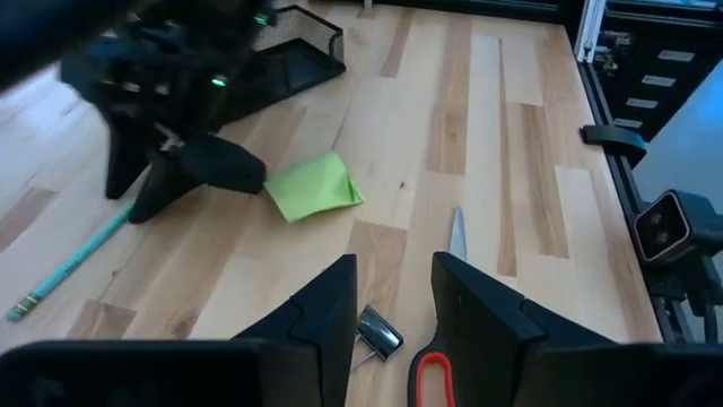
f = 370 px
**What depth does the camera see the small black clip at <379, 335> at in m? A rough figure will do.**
0.24m

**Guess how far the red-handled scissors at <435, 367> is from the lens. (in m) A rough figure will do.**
0.24m

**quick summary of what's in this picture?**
A wrist-camera view of a wooden workbench with a pencil, green sticky note, binder clip, scissors and a black mesh tray, plus a second robot gripper at the upper left.

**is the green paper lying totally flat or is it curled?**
It's curled up at one edge rather than lying flat.

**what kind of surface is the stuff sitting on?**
It's a light wooden tabletop made of planks in varying tones.

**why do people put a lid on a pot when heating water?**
It traps heat and steam, so the water boils faster.

